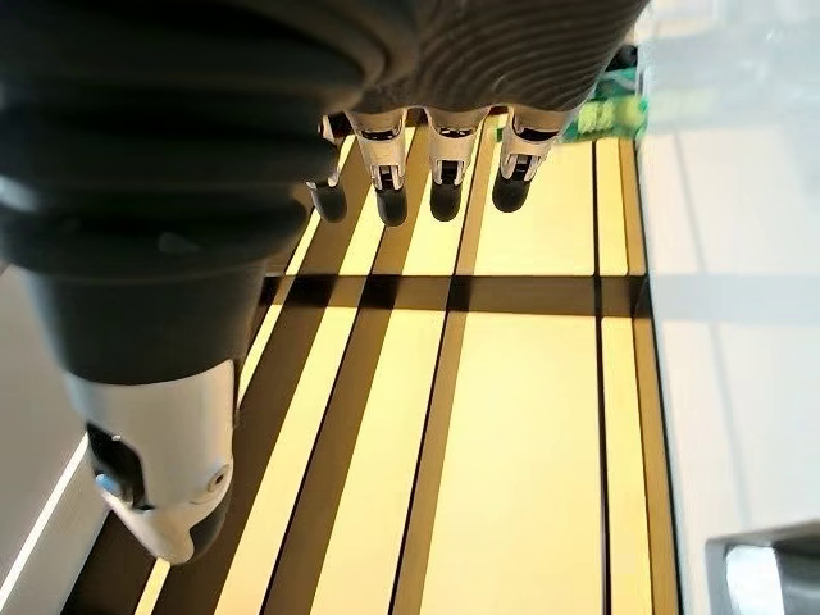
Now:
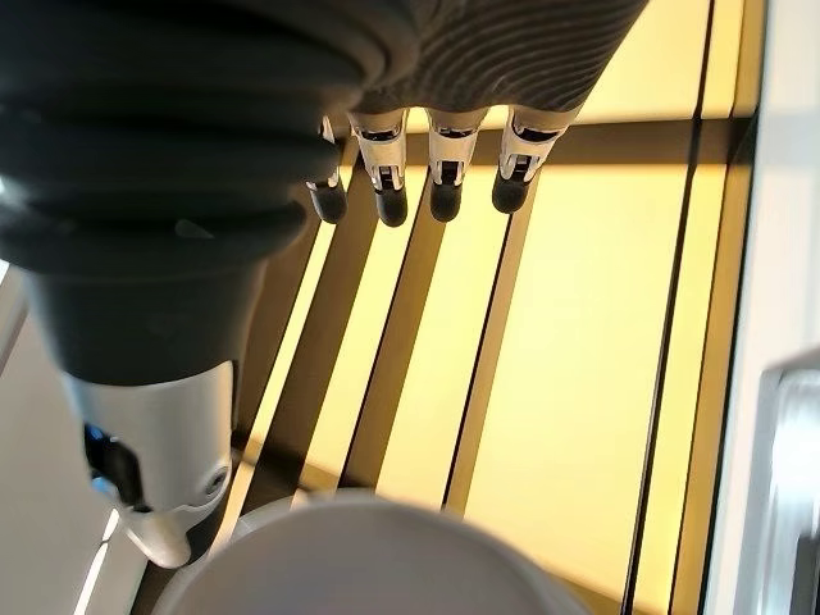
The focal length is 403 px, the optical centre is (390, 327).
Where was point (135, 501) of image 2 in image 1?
on the gripper
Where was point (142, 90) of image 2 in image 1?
on the gripper
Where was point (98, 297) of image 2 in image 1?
on the gripper
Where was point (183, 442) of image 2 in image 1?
on the gripper
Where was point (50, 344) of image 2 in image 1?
on the gripper
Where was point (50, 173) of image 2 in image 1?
on the gripper
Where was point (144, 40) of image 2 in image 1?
on the gripper
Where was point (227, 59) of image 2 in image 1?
on the gripper
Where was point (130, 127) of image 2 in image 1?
on the gripper
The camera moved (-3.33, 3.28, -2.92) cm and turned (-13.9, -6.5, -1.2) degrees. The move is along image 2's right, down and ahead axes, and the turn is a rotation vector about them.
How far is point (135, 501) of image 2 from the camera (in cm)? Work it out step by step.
Match in image 1: it moves with the camera, so can't triangulate
Estimated depth ≈ 8.1 cm
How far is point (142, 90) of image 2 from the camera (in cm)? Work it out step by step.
Match in image 1: it moves with the camera, so can't triangulate
Estimated depth ≈ 4.7 cm
